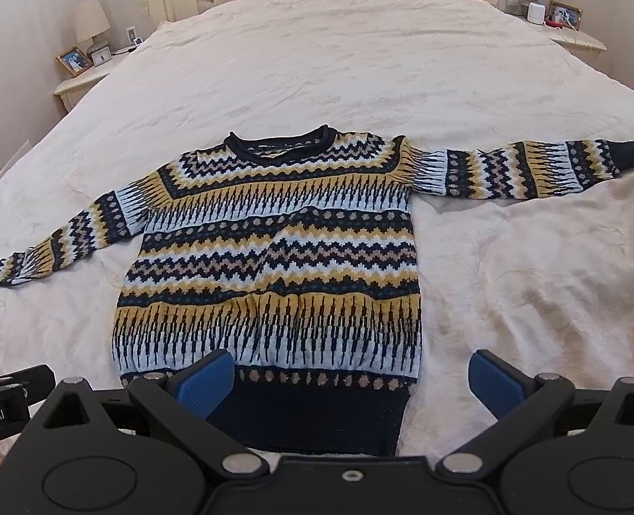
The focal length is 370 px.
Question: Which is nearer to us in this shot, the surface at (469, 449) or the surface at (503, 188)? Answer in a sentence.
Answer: Between the surface at (469, 449) and the surface at (503, 188), the lens is nearest to the surface at (469, 449).

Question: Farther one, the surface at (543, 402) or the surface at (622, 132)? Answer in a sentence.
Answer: Of the pair the surface at (543, 402) and the surface at (622, 132), the one farther out is the surface at (622, 132).

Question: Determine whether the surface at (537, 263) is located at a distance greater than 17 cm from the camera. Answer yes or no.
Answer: Yes

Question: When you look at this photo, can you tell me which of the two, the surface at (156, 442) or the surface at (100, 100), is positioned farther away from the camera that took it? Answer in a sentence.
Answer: Ranking the surface at (156, 442) and the surface at (100, 100) by depth, the farther comes out as the surface at (100, 100).

